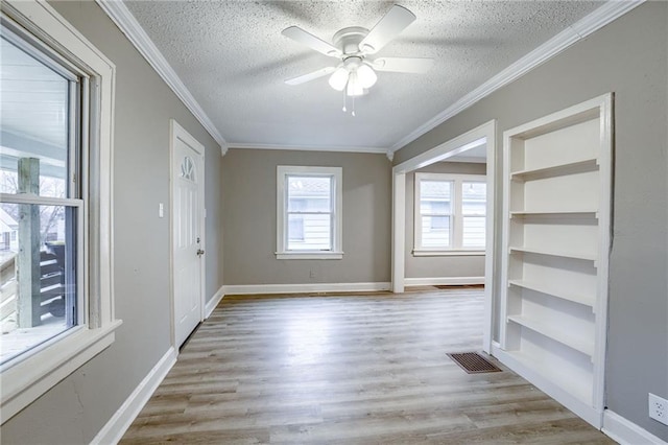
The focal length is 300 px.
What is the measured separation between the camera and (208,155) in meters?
3.94

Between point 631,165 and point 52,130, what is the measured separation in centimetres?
297

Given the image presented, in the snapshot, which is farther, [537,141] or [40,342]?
[537,141]

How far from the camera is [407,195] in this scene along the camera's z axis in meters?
5.56

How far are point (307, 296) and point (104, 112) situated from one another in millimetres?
3790

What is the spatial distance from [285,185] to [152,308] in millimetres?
3202

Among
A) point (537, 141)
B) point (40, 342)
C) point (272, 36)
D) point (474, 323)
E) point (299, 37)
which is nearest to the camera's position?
point (40, 342)

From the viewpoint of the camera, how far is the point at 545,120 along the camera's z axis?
218 cm

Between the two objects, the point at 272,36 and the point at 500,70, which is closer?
the point at 272,36

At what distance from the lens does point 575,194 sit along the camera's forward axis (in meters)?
2.13

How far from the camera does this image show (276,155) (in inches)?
199

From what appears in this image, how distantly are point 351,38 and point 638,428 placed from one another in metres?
2.78

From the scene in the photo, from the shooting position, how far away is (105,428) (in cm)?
159

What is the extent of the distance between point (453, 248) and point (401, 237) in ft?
4.14

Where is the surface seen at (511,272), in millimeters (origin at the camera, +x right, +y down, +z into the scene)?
(1528, 426, 2551)

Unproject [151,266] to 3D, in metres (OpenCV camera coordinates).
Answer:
(-1.34, 0.33, 2.19)

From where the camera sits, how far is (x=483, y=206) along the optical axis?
581 centimetres

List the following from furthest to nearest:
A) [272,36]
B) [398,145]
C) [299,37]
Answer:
[398,145]
[272,36]
[299,37]

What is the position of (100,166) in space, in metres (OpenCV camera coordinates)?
(-1.23, -0.29, 1.56)

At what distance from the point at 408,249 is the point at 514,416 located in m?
3.77

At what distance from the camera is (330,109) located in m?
3.33

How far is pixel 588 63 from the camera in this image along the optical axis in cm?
188

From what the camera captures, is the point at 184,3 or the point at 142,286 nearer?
the point at 184,3
